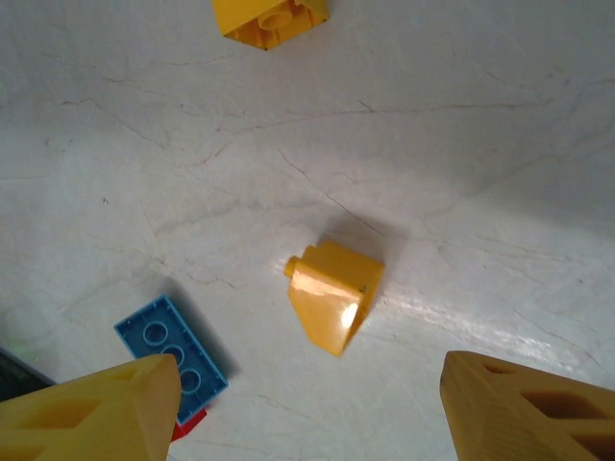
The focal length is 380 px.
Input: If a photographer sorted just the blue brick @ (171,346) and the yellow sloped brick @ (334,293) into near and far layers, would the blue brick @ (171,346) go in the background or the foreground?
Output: the background
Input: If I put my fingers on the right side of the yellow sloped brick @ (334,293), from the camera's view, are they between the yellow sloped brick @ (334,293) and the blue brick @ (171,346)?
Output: no
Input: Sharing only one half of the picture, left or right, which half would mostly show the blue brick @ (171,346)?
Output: left
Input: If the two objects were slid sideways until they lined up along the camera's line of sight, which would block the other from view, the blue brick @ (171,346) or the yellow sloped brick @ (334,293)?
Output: the yellow sloped brick
